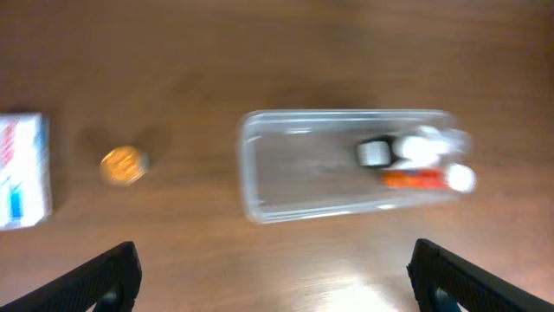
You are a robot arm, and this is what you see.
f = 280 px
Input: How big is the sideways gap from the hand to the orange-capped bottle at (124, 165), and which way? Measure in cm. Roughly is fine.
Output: Around 18 centimeters to the left.
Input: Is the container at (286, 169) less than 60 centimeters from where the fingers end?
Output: yes
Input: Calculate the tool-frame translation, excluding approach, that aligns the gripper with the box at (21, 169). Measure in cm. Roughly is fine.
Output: The alignment correction needed for the box at (21, 169) in the gripper's frame is 29 centimeters to the left and 8 centimeters down.
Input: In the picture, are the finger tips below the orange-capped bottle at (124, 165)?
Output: Yes.
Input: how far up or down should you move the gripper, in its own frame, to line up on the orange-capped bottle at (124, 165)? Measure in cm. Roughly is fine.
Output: Move 8 centimeters down.
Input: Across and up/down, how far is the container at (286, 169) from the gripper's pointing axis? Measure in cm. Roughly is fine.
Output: Move 1 centimeter to the right and 14 centimeters down.
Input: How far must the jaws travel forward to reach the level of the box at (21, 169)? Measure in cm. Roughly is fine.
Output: I'd say 20 centimeters.
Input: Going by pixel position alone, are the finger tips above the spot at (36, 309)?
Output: Yes.
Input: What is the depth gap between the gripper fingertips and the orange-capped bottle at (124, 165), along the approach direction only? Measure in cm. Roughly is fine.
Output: Still 22 centimeters.
